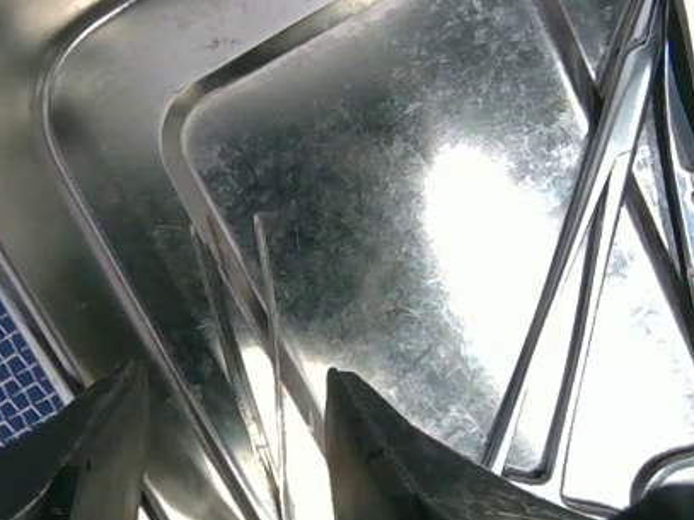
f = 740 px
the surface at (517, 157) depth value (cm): 18.4
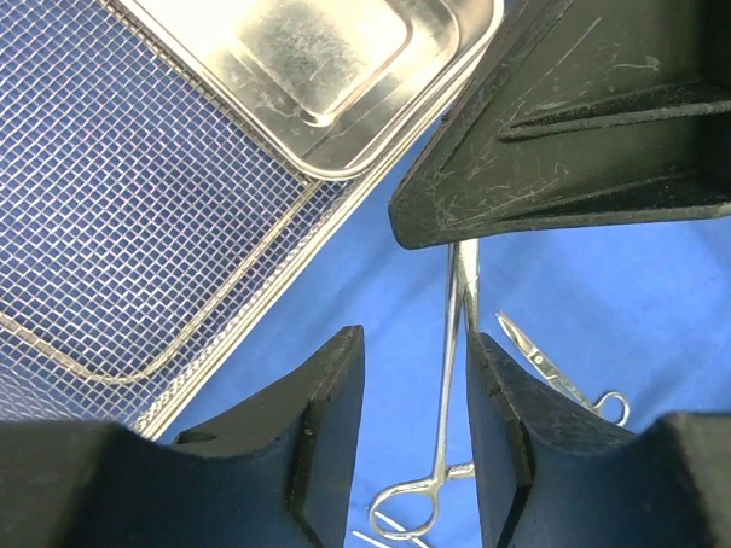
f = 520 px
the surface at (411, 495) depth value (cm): 32.7
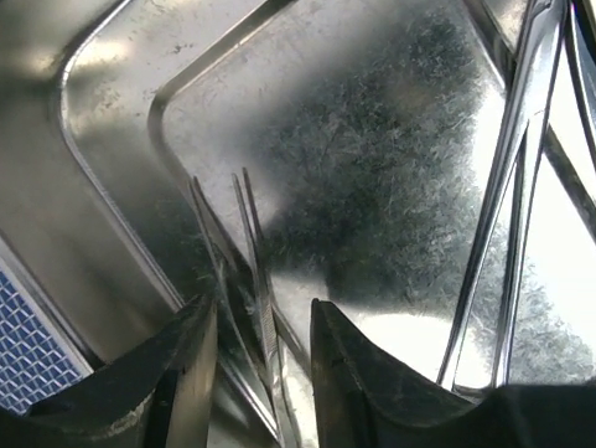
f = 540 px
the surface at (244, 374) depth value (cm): 18.6
